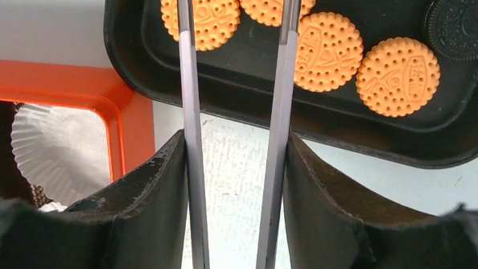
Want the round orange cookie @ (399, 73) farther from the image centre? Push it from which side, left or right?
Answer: left
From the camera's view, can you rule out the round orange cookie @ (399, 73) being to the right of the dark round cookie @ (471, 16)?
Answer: yes
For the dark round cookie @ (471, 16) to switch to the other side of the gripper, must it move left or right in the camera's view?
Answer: left
